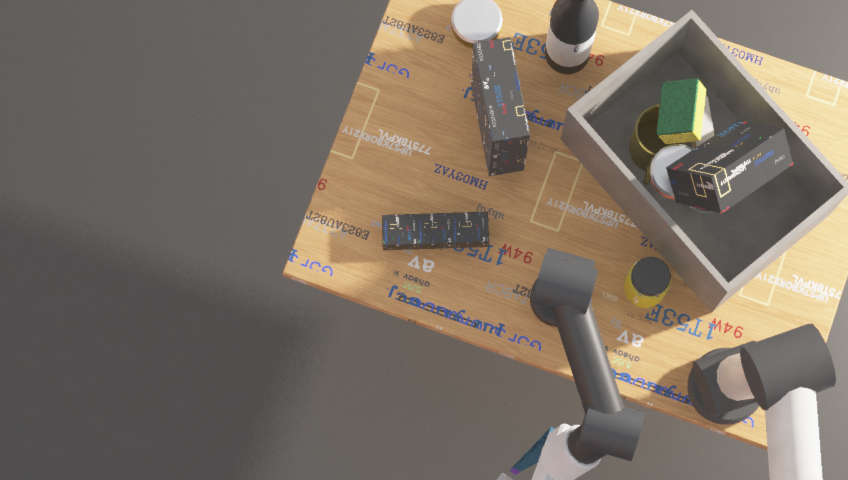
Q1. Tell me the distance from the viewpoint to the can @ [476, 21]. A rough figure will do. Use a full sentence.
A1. Relative to the camera, the can @ [476, 21] sits at a depth of 3.1 m.

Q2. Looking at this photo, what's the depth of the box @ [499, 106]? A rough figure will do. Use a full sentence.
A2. Seen from the camera, the box @ [499, 106] lies at a depth of 2.8 m.

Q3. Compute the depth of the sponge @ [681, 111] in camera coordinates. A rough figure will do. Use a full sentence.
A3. The z-distance from the camera to the sponge @ [681, 111] is 2.9 m.

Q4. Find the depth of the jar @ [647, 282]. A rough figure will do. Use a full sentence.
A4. The photo places the jar @ [647, 282] at a depth of 2.9 m.

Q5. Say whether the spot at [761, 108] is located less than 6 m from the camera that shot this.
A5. Yes.

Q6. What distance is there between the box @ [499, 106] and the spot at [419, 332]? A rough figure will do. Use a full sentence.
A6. The direct distance between the box @ [499, 106] and the spot at [419, 332] works out to 1.0 m.

